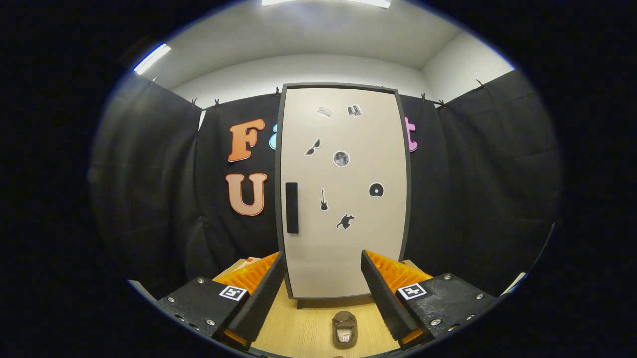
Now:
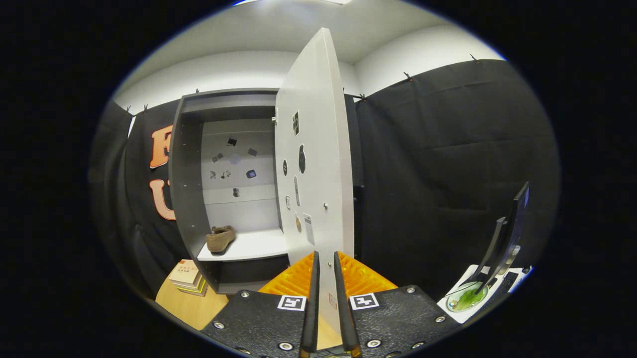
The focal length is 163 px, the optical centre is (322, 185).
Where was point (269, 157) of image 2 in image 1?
hidden
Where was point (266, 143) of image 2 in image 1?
hidden
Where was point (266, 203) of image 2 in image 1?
hidden
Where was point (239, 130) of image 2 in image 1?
hidden
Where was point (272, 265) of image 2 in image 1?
hidden
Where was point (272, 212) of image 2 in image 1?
hidden
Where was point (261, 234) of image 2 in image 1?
hidden
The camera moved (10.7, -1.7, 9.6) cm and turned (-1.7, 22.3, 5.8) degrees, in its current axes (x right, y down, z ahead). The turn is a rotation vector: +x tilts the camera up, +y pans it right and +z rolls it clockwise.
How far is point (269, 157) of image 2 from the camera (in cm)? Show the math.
Same point in image 1: hidden, so can't triangulate
Estimated depth ~ 75.0 cm
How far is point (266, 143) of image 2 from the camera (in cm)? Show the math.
Same point in image 1: hidden, so can't triangulate
Estimated depth ~ 74.3 cm
